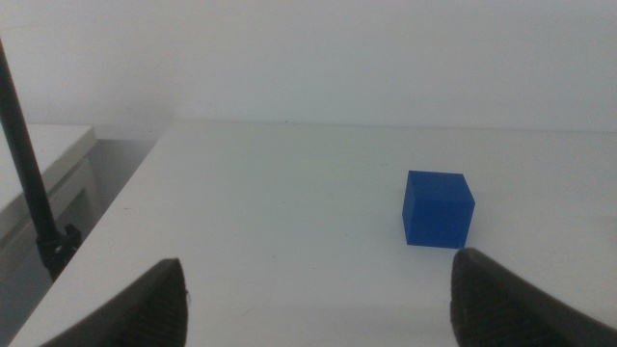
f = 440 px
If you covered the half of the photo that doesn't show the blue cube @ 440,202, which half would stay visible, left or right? right
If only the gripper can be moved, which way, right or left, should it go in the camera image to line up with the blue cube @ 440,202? right
